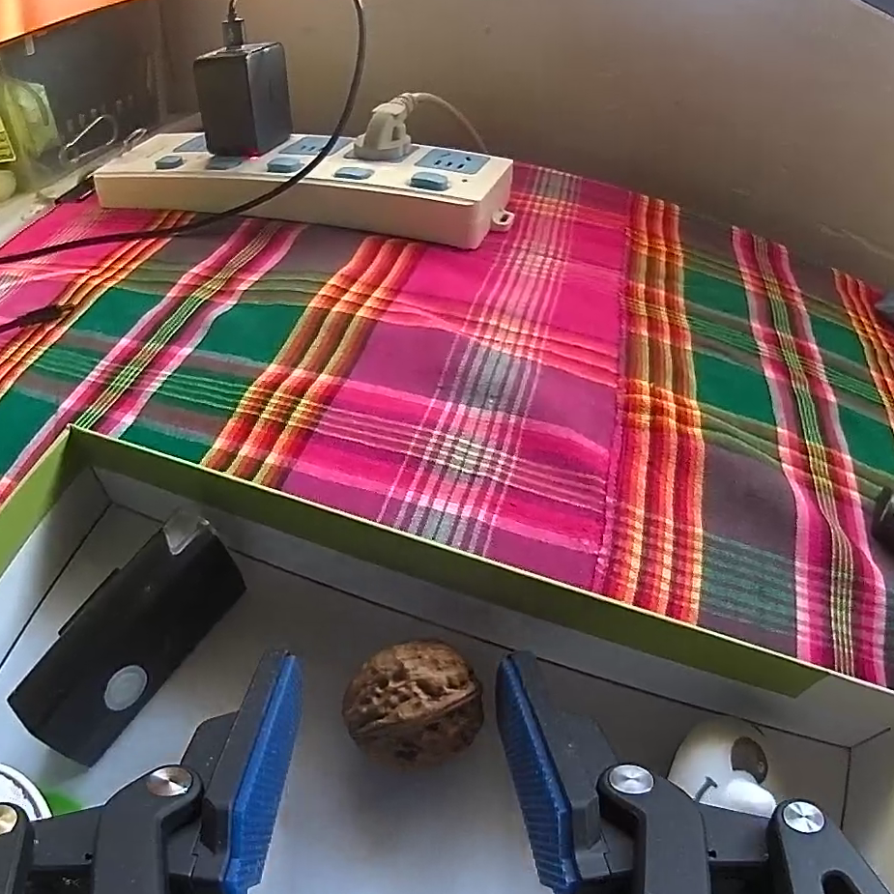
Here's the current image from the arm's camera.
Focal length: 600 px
Does the power strip fail to be nearer the camera than the walnut?

yes

If you scatter-plot the objects' pixel coordinates on matplotlib's default y-up axes without inverting them, which of the power strip or the walnut is plotted higher?

the walnut

Does the power strip fail to be farther from the camera than the walnut?

no

